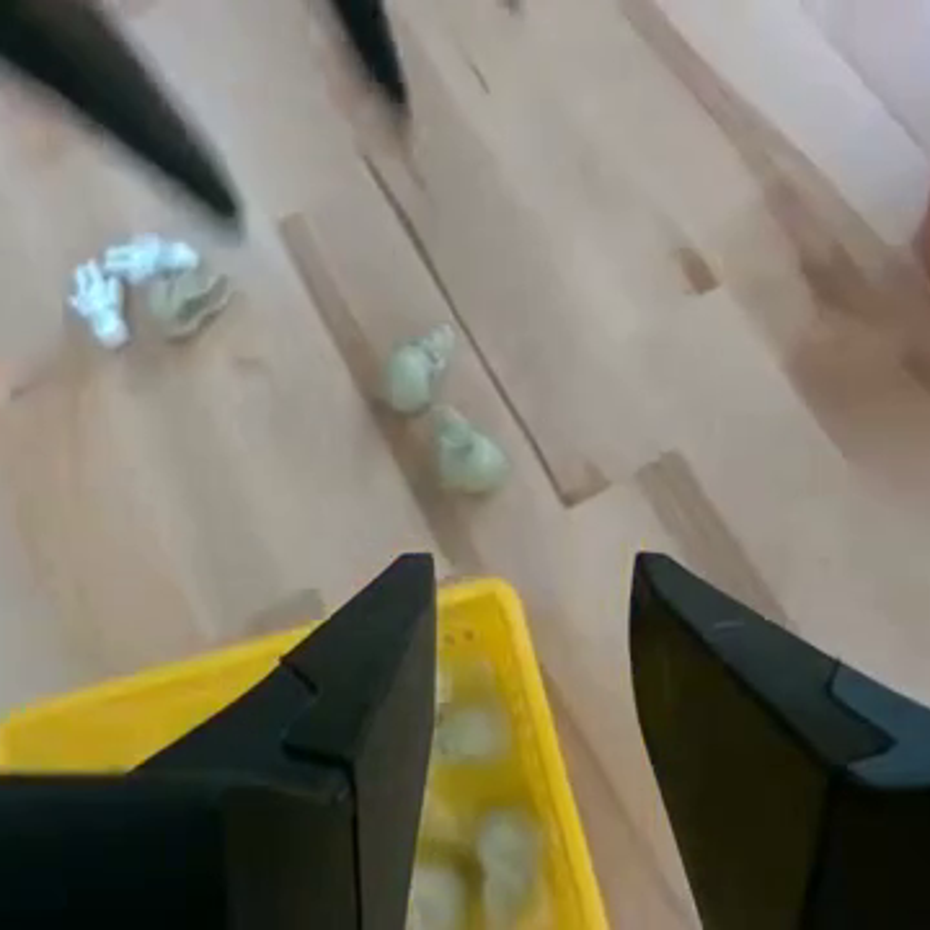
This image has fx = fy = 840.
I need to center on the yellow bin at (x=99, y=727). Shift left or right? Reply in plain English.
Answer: For the yellow bin at (x=99, y=727), it's left.
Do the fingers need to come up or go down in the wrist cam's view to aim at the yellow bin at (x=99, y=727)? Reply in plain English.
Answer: Needs to go down.
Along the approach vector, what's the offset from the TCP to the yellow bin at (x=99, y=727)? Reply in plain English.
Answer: Still 0.103 metres.
